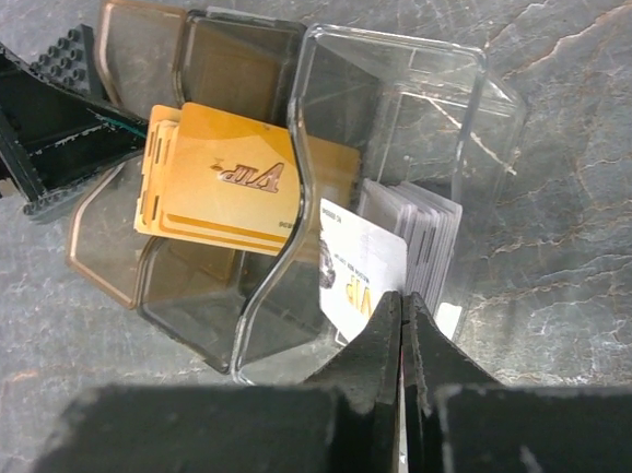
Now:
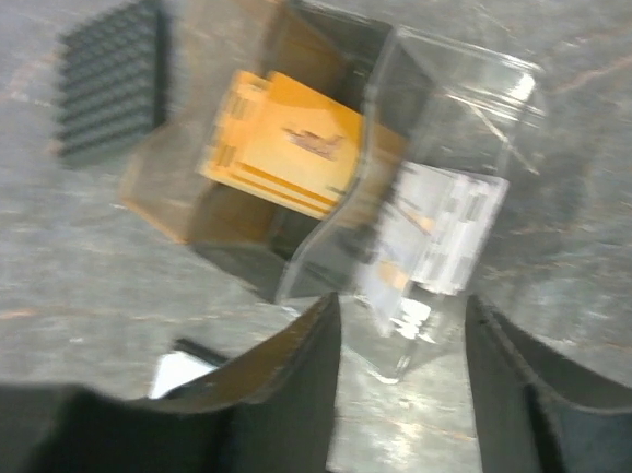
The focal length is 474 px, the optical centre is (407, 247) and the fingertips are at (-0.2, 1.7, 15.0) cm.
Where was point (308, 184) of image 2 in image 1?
[251, 223]
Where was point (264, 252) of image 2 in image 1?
[232, 298]
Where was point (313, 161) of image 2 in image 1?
[252, 196]
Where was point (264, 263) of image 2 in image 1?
[229, 313]
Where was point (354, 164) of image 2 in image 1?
[299, 193]
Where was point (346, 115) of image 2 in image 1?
[281, 137]
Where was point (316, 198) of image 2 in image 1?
[264, 237]
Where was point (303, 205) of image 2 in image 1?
[253, 247]
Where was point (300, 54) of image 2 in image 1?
[231, 67]
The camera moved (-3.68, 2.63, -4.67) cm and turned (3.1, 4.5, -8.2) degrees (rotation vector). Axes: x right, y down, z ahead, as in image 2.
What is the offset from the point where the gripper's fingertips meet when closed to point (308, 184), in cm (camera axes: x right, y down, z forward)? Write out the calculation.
Match in image 1: (251, 223)
Lens distortion: small
With the camera's turn undone = (251, 223) rotated by (-3.1, -4.5, 8.2) degrees = (213, 223)
Shift in x = 213 - 308 = -95 px
Pixels from centre = 213 - 407 = -194 px
Depth = (focal length × move right - pixels from centre × move ahead) / shift = (474 × (-3.68) - (-194) × (-4.67)) / (-95) = (-1744.32 - 905.98) / (-95) = -2650.3 / (-95) = 27.9 cm
Right of the camera = (x - centre x) × depth / focal length = (308 - 407) × 27.9 / 474 = -5.8 cm
Down from the camera = (y - centre y) × depth / focal length = (184 - 247) × 27.9 / 474 = -3.7 cm
From the fingertips = (right, down, depth) - fingertips = (-5.8, -3.7, 27.9) - (-0.2, 1.7, 15.0) = (-5.6, -5.4, 12.9) cm
Would the fingertips close on that exact spot? no
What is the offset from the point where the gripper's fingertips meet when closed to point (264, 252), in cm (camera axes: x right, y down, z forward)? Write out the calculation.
Match in image 1: (232, 298)
Lens distortion: small
With the camera's turn undone = (232, 298) rotated by (-3.1, -4.5, 8.2) degrees = (180, 297)
Shift in x = 180 - 264 = -84 px
Pixels from centre = 180 - 407 = -227 px
Depth = (focal length × move right - pixels from centre × move ahead) / shift = (474 × (-3.68) - (-227) × (-4.67)) / (-84) = (-1744.32 - 1060.09) / (-84) = -2804.41 / (-84) = 33.4 cm
Right of the camera = (x - centre x) × depth / focal length = (264 - 407) × 33.4 / 474 = -10.1 cm
Down from the camera = (y - centre y) × depth / focal length = (252 - 247) × 33.4 / 474 = 0.4 cm
From the fingertips = (right, down, depth) - fingertips = (-10.1, 0.4, 33.4) - (-0.2, 1.7, 15.0) = (-9.9, -1.3, 18.4) cm
Would the fingertips close on that exact spot? no
